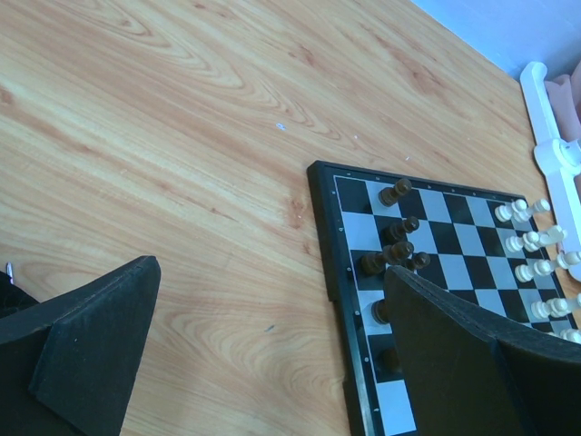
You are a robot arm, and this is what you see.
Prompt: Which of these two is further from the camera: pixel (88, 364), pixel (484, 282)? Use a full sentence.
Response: Given pixel (88, 364) and pixel (484, 282), the farther one from the lens is pixel (484, 282).

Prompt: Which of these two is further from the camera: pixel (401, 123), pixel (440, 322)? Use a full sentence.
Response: Given pixel (401, 123) and pixel (440, 322), the farther one from the lens is pixel (401, 123).

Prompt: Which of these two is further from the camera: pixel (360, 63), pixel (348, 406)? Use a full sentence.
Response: Given pixel (360, 63) and pixel (348, 406), the farther one from the lens is pixel (360, 63).

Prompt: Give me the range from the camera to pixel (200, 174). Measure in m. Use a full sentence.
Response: The distance between the lens and pixel (200, 174) is 0.281 m.

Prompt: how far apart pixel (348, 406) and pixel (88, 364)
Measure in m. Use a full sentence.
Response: The vector from pixel (348, 406) to pixel (88, 364) has a length of 0.210 m.

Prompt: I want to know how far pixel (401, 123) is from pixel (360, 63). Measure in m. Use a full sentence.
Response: In the real scene, pixel (401, 123) and pixel (360, 63) are separated by 0.081 m, point to point.

